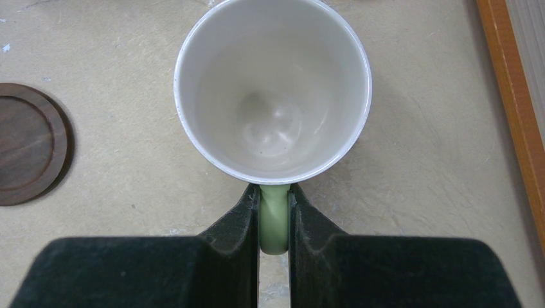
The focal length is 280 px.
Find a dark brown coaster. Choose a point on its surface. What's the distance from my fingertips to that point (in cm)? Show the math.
Where the fingertips would meet: pixel (274, 187), depth ≈ 15.0 cm
Dark brown coaster: pixel (35, 125), depth ≈ 20.3 cm
Ahead = object depth − fingertip depth = 20.3 − 15.0 = 5.3 cm
Right of the fingertips ≈ -17.7 cm
Down from the fingertips ≈ -4.0 cm
Total distance = √(ahead² + right² + down²) = √(5.3² + (-17.7)² + (-4.0)²) = 18.9 cm
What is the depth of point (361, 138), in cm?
22.8
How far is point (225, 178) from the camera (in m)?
0.218
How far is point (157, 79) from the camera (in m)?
0.217
